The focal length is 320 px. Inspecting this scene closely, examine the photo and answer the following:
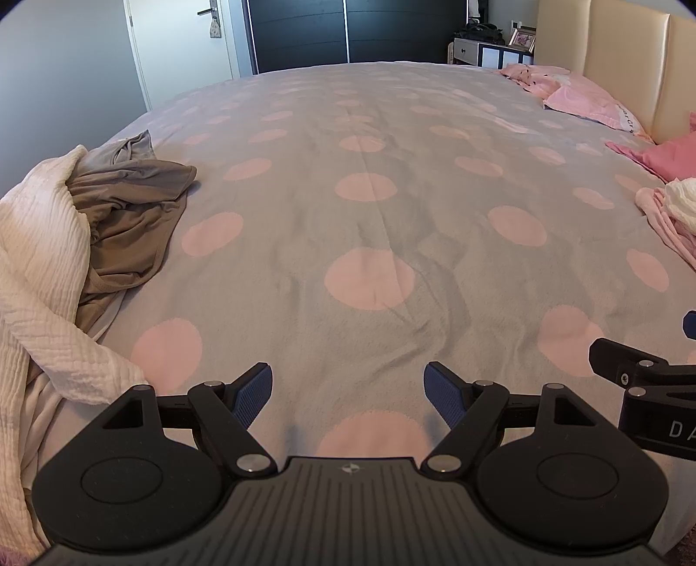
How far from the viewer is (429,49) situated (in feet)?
6.102

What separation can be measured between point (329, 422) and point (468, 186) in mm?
324

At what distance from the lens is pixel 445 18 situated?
1.670 metres

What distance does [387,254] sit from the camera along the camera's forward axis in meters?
0.287

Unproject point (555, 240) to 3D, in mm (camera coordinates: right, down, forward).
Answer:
(220, -54, 296)

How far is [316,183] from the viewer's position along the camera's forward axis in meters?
0.384

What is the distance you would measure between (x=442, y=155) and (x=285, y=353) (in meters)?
0.376

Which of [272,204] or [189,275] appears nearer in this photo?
[189,275]

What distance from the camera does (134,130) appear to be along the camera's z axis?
0.823 m

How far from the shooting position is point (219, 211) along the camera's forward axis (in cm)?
35.6

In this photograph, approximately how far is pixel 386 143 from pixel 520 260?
0.997 ft

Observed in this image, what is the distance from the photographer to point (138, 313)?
0.828 feet

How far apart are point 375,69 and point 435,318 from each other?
124.1 cm

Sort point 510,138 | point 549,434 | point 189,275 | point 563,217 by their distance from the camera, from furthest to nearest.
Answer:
point 510,138 → point 563,217 → point 189,275 → point 549,434

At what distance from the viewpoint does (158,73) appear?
5.884 ft

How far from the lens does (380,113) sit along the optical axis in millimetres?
602

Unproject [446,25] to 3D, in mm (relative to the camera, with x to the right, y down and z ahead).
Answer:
(706, -1942, 1711)

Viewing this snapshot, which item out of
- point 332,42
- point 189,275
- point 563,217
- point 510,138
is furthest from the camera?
point 332,42

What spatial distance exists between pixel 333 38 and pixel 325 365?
2.476 metres

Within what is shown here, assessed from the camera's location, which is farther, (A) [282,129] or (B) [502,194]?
(A) [282,129]

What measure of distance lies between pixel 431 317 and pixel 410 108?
1.921 ft

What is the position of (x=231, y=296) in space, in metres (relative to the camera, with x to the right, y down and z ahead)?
(-0.100, 0.004, 0.262)

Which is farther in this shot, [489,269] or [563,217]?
[563,217]
